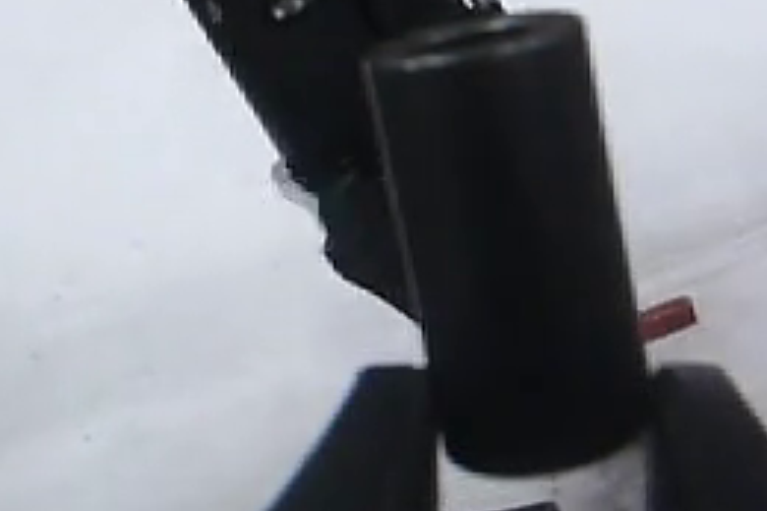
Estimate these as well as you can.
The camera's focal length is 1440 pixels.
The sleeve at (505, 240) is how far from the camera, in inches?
4.3

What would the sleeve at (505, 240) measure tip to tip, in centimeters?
3.6

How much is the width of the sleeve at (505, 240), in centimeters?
1.7

